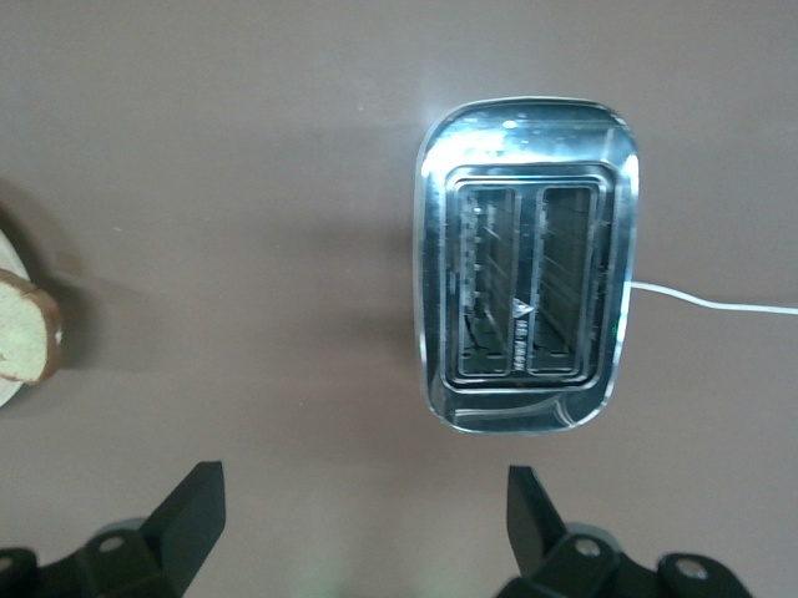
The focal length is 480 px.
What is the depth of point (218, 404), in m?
0.580
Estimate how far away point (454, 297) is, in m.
0.355
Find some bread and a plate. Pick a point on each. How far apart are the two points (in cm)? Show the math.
Bread: at (29, 310), depth ≈ 47.7 cm
Plate: at (9, 258), depth ≈ 49.5 cm
Difference across the image ≈ 6.4 cm
Depth difference = 49.5 - 47.7 = 1.8 cm
Straight-line distance = sqrt(difference across the image^2 + depth difference^2) = sqrt(6.4^2 + 1.8^2) = 6.6 cm
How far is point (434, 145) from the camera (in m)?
0.325
